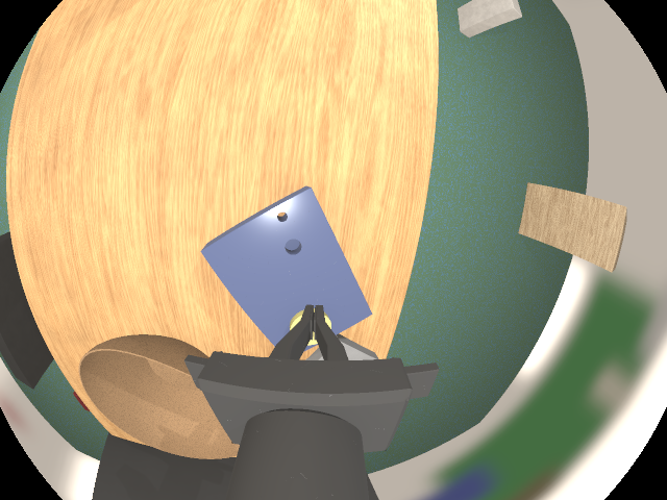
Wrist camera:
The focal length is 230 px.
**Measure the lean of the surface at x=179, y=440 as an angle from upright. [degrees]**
24

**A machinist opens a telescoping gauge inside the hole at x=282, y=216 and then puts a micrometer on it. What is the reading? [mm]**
10

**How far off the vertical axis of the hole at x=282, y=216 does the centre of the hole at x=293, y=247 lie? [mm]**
31

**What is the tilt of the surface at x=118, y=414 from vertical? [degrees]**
19

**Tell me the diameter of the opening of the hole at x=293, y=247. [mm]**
16

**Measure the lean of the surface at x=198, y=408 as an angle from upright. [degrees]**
41

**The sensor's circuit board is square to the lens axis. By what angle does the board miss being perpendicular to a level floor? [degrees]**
65

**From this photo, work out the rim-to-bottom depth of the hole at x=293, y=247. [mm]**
14

